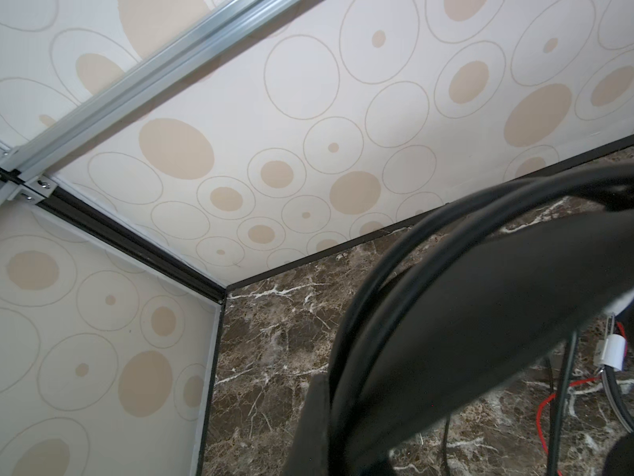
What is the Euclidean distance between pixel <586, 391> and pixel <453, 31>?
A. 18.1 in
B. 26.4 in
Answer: A. 18.1 in
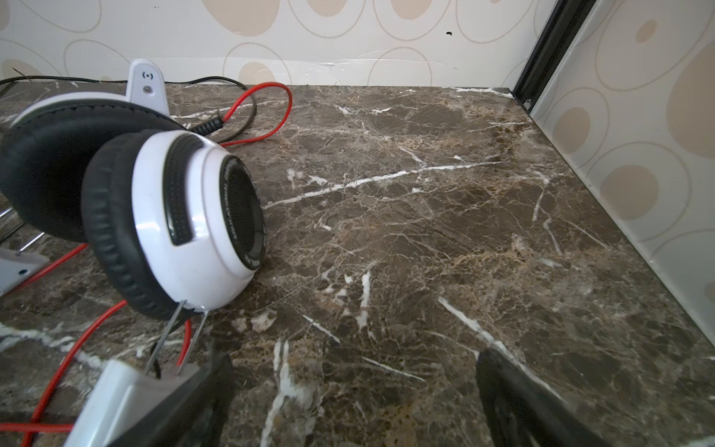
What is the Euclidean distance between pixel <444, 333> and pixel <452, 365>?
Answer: 0.7 in.
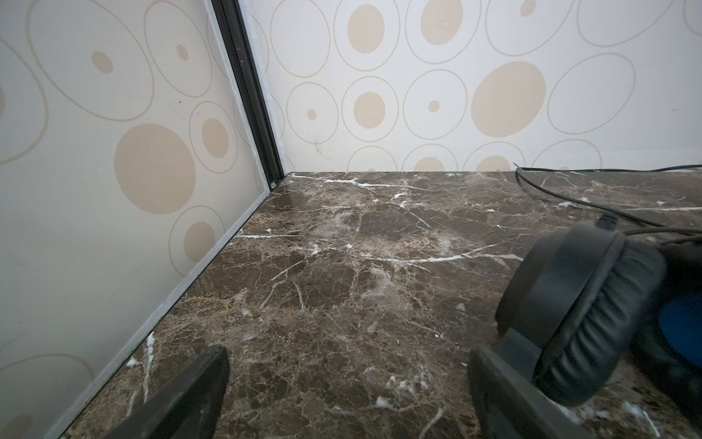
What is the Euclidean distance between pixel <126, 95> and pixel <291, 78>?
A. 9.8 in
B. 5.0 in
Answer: A. 9.8 in
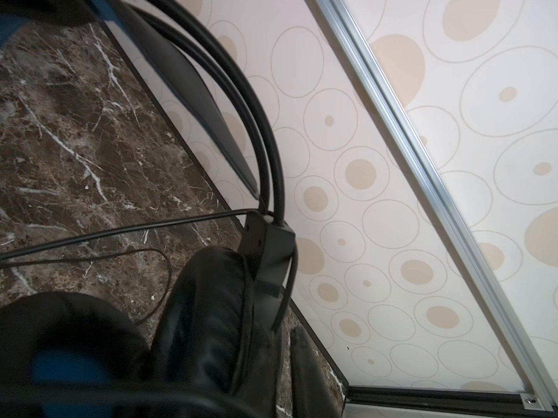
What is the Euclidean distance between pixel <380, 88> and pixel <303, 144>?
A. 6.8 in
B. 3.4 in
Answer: A. 6.8 in
